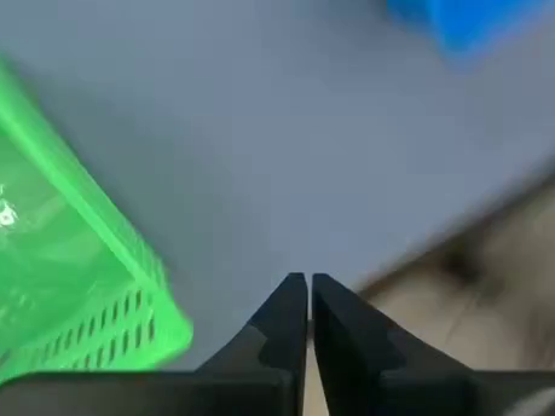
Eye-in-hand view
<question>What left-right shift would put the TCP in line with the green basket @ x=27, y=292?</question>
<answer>left 0.141 m</answer>
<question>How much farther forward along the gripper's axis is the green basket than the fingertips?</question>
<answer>0.083 m</answer>
